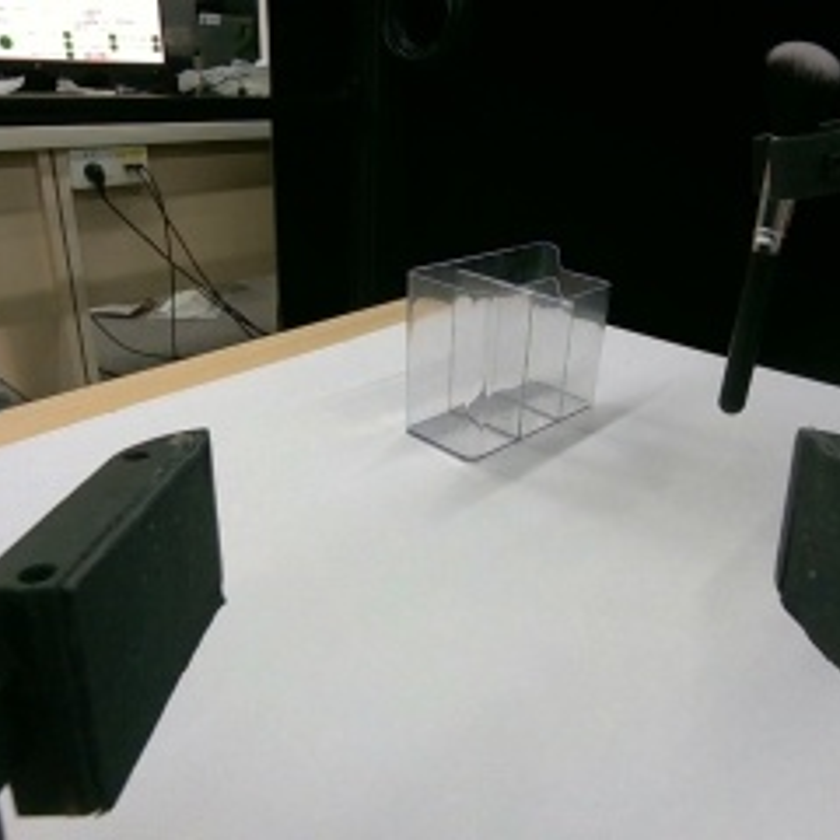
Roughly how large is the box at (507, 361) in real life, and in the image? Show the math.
Real size ≈ 12.8 cm
Opposite edges: (507, 250), (507, 446)
Size in the image = 446 - 250 = 196 px
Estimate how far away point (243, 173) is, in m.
1.79
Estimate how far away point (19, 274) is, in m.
1.54
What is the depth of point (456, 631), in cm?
31.1
